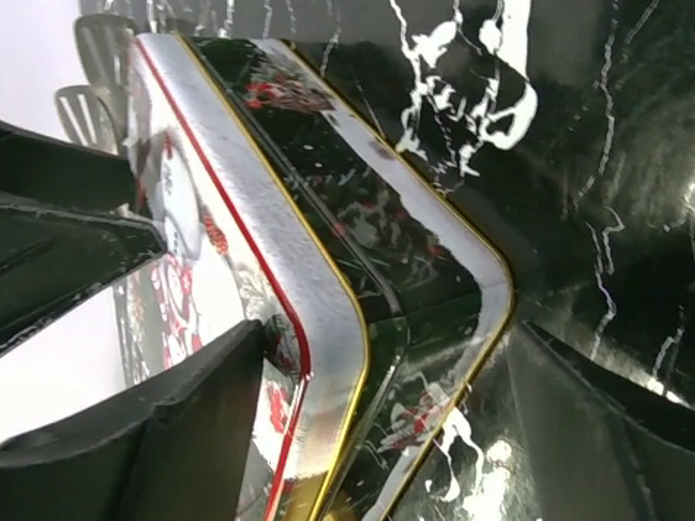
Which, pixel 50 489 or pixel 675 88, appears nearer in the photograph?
pixel 50 489

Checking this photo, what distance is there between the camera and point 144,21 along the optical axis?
15.88 inches

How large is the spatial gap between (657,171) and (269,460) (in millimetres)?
125

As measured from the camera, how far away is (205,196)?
0.573 feet

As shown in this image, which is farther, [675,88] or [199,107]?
[199,107]

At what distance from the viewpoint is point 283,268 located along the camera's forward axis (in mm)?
143

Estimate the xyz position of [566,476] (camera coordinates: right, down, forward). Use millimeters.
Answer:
(39, 38, 99)

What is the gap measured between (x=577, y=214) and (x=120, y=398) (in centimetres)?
11.2

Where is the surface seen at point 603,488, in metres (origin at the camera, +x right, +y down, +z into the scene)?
(0.037, 0.033, 0.081)

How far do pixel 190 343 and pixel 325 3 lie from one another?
138 mm

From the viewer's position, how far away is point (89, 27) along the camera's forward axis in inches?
15.32

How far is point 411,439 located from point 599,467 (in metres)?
0.113

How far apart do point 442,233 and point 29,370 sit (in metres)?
0.684

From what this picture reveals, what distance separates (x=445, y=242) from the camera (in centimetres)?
16.4

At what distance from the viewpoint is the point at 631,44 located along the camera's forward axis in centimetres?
12.4

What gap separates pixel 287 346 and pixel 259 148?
0.068m

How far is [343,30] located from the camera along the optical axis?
0.699 ft

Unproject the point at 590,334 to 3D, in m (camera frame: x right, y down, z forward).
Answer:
(0.064, 0.020, 0.146)

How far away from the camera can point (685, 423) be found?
3.02 inches

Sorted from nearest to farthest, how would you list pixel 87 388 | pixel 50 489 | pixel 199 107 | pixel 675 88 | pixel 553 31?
pixel 50 489
pixel 675 88
pixel 553 31
pixel 199 107
pixel 87 388

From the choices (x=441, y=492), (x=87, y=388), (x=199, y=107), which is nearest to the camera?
(x=199, y=107)

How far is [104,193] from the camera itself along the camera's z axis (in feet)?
0.967

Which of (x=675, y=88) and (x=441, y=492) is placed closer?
(x=675, y=88)
